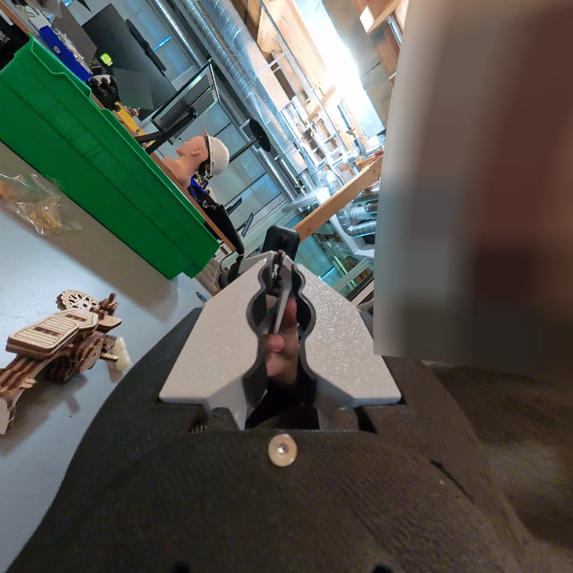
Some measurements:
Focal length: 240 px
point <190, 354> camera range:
0.076 metres
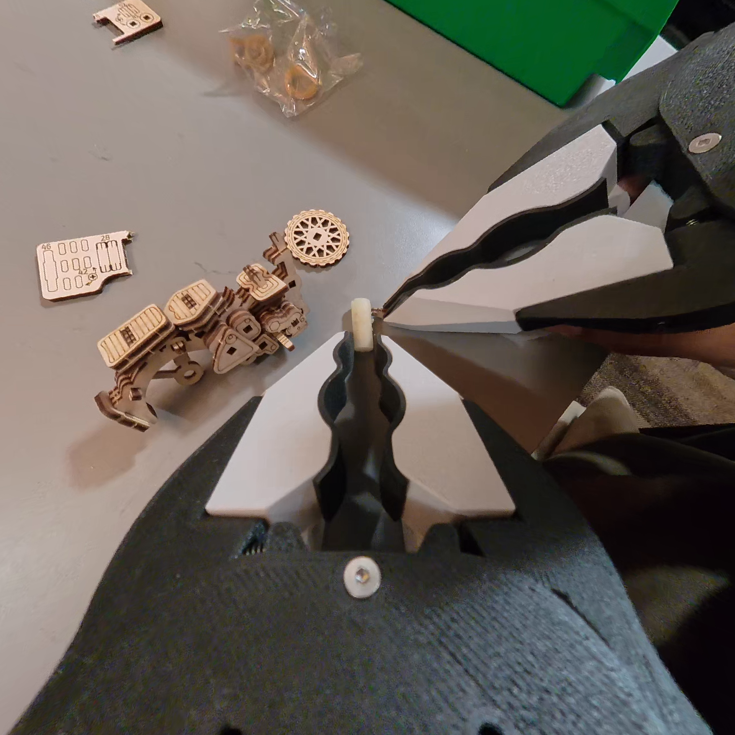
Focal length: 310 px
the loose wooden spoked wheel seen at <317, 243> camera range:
0.162 metres
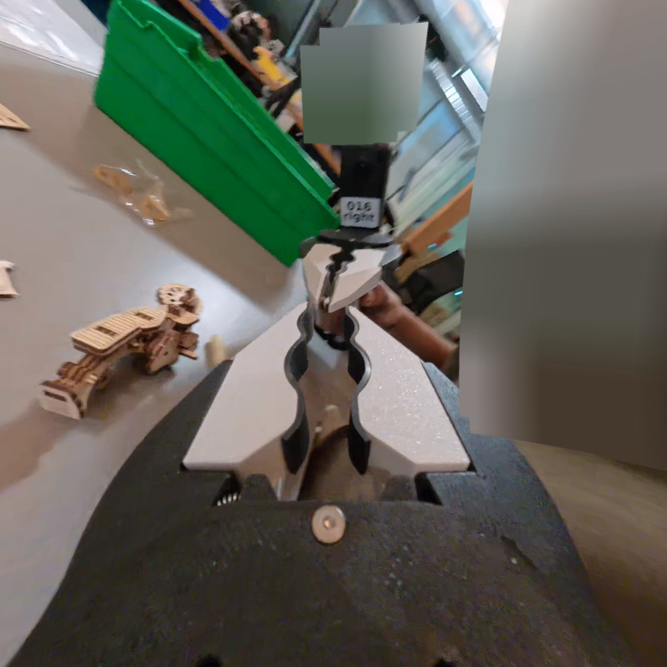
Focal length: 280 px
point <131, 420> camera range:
0.146 metres
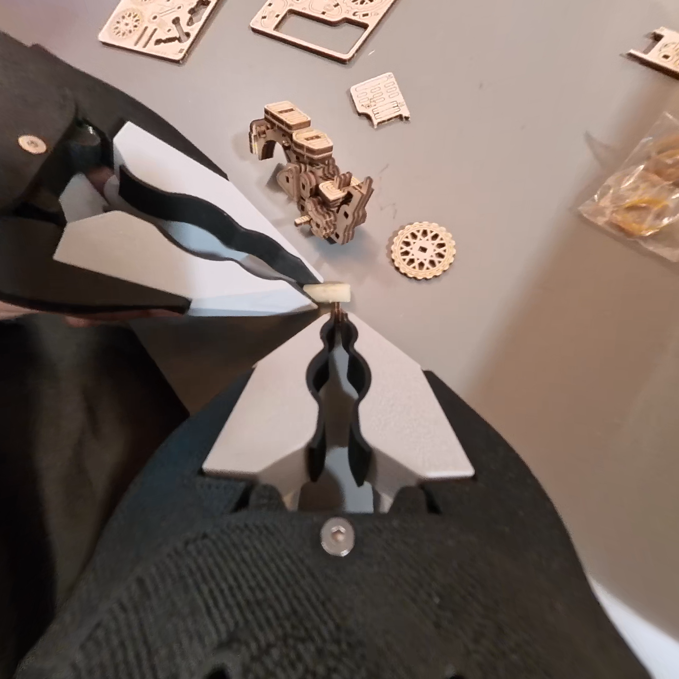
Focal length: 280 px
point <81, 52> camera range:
0.238 metres
